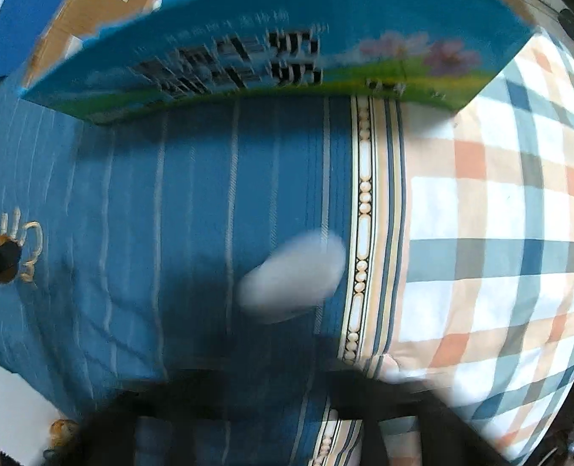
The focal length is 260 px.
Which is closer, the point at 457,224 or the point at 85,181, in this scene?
the point at 457,224

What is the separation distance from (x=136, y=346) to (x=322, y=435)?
0.19m

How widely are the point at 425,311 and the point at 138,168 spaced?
0.26 m

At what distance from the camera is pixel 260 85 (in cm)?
15.8

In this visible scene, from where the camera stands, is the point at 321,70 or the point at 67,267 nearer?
the point at 321,70

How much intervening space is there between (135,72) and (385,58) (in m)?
0.15

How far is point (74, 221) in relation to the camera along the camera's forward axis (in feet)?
0.70

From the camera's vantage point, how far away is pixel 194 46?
10.5 centimetres

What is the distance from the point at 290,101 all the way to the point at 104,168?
0.19 m

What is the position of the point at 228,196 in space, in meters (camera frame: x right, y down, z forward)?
(-0.043, -0.027, 0.186)

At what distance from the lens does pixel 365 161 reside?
0.561ft

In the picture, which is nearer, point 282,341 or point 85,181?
point 282,341

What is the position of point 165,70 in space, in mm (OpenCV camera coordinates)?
(-73, -101, 125)

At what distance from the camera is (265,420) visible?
0.603ft

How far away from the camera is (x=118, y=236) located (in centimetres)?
20.3

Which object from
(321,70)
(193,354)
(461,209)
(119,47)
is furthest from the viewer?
(193,354)

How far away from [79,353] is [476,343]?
417 mm

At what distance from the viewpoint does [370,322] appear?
171 mm

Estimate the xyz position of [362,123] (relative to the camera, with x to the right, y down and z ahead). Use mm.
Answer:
(55, -79, 170)

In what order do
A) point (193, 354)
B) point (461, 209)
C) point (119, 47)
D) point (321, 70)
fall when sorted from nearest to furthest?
point (119, 47) < point (321, 70) < point (461, 209) < point (193, 354)

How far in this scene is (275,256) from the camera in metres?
0.18

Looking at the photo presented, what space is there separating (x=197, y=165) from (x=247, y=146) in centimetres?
4.3

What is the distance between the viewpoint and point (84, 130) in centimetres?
21.1
